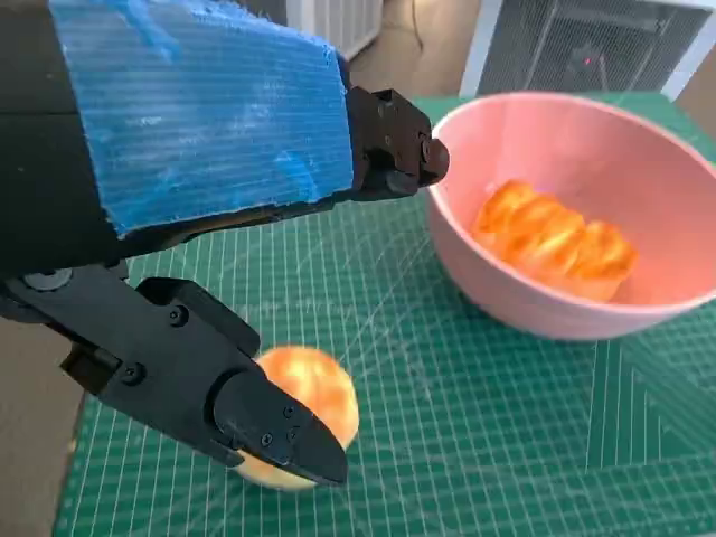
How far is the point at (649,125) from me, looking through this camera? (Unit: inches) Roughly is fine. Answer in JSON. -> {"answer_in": 12}
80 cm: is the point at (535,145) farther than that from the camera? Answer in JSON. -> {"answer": false}
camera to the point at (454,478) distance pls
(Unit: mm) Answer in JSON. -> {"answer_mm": 250}
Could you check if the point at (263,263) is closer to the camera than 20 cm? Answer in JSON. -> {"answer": false}
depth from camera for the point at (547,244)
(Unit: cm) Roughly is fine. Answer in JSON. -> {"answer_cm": 27}
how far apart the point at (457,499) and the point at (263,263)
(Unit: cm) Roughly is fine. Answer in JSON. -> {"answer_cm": 21}
